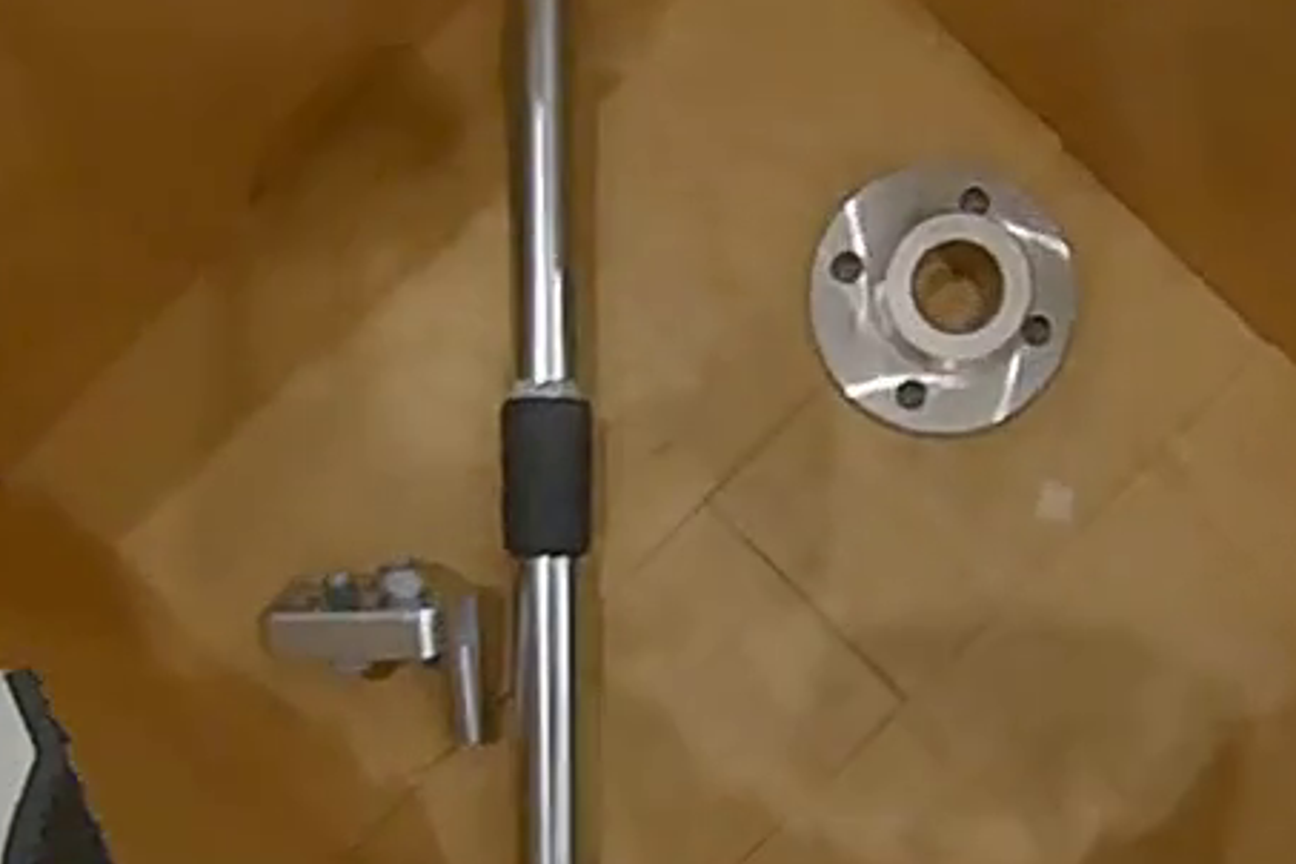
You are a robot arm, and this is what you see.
(1) Next, the distance between the small bracket at (x=384, y=630) and the steel rod at (x=553, y=496).
A) 0.044 m
B) 0.180 m
C) 0.022 m
D) 0.089 m
Solution: A) 0.044 m
(2) Can you tell whether the round flange is broader than 0.08 m?
A) No
B) Yes
Solution: A) No
(3) Estimate the camera's range to the round flange.
A) 0.423 m
B) 0.296 m
Solution: B) 0.296 m
